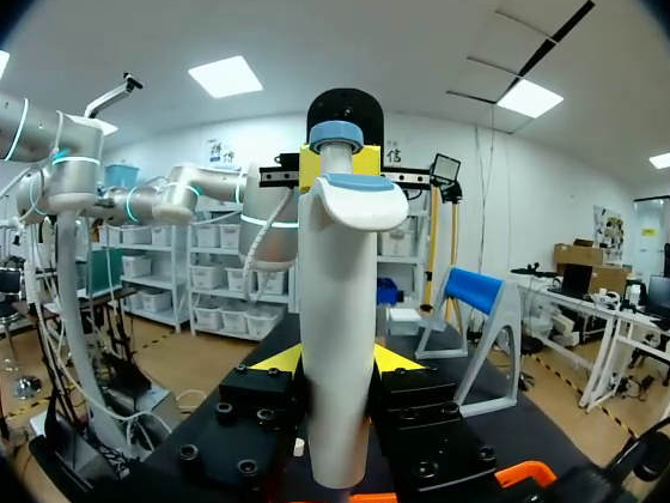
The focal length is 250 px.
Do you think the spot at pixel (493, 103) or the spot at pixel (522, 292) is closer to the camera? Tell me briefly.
The spot at pixel (493, 103) sits closer.
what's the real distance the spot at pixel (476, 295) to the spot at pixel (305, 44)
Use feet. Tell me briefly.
About 6.9 ft, straight-line.
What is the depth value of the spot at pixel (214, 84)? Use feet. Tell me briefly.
Roughly 6.3 ft from the viewpoint.
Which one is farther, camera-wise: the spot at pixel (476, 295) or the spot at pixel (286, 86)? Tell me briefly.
The spot at pixel (286, 86) is more distant.
